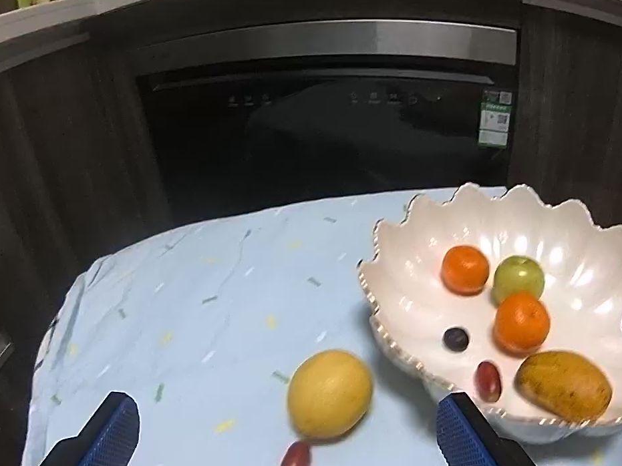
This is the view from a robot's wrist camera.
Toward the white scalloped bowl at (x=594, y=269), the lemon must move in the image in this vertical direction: up.
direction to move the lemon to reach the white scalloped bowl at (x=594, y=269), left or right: right
